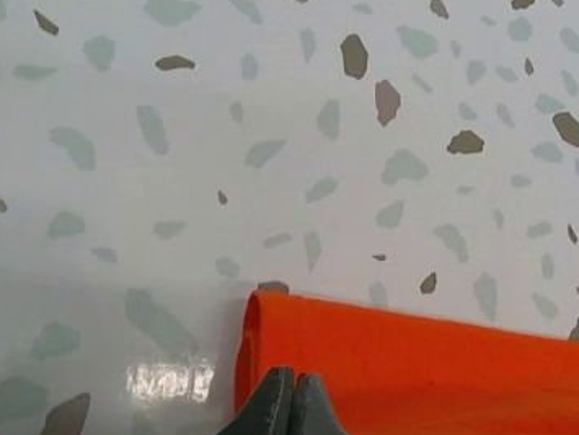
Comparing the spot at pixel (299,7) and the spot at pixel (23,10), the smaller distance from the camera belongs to the spot at pixel (23,10).
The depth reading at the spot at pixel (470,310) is 252 millimeters.
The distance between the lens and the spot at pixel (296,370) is 213 millimeters.
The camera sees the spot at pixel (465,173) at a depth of 271 millimeters.
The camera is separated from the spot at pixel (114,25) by 241 millimeters.
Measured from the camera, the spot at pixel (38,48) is 230 millimeters away.
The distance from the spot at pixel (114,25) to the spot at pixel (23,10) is 30 millimeters.
